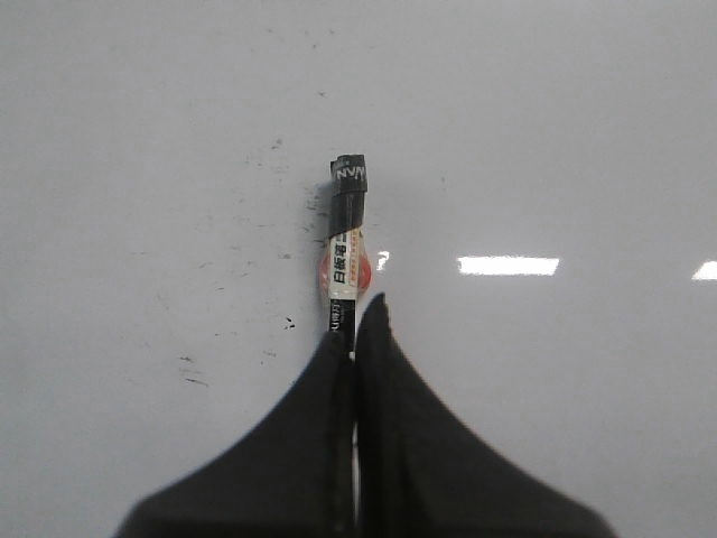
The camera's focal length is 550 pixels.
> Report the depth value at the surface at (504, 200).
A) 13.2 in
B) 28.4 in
A) 13.2 in
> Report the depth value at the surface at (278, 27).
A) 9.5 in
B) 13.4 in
B) 13.4 in
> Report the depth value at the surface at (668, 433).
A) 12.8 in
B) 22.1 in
A) 12.8 in
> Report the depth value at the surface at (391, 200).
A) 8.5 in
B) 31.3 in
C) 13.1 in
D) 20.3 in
C) 13.1 in
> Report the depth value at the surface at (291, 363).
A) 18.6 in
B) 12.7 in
B) 12.7 in
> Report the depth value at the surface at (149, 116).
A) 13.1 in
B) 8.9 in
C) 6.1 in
A) 13.1 in
